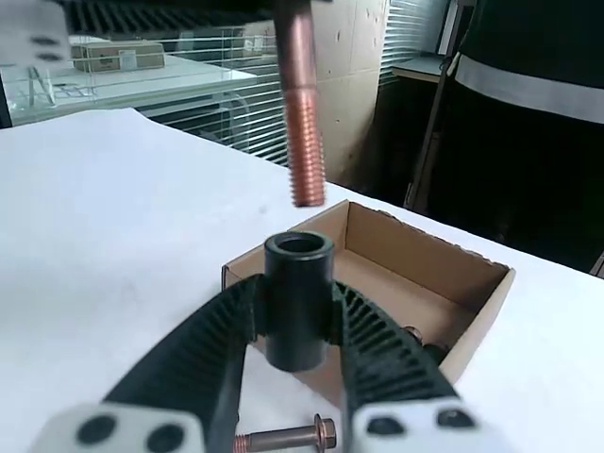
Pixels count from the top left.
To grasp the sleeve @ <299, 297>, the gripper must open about 20 mm.
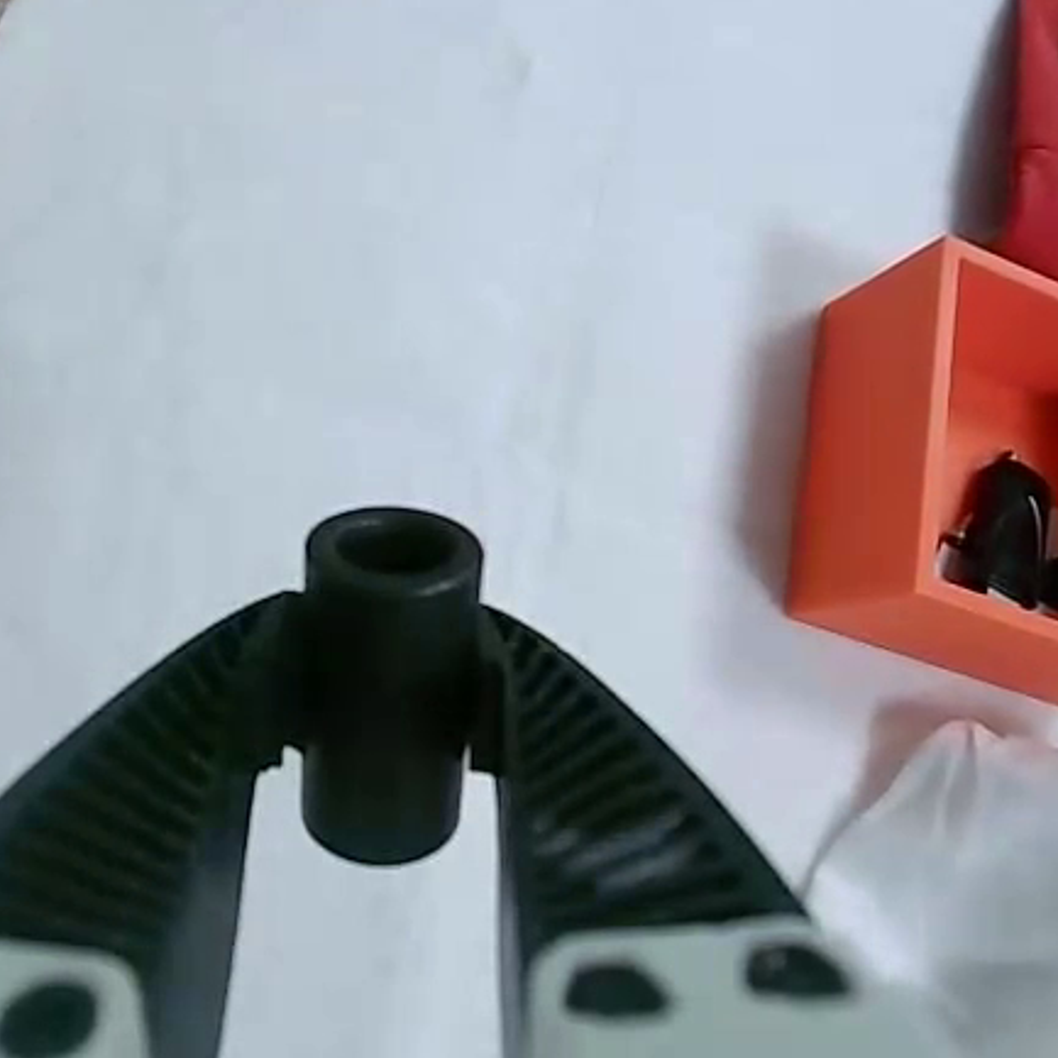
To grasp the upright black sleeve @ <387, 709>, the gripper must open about 21 mm.
